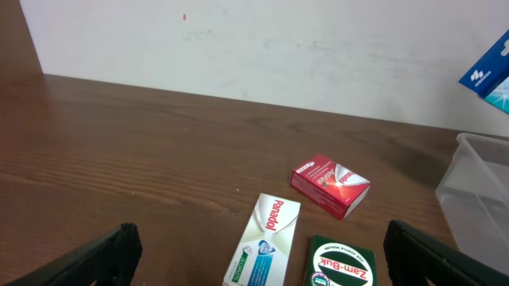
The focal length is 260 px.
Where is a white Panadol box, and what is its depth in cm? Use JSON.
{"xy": [257, 269], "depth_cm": 23.1}
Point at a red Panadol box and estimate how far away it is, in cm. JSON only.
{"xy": [322, 179], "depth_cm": 34.6}
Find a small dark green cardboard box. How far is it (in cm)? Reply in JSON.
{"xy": [342, 266], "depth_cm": 24.5}
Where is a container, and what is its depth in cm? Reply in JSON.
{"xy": [472, 191], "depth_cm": 30.0}
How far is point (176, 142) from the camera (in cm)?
43.7
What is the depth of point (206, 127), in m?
0.489
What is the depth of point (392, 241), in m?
0.086
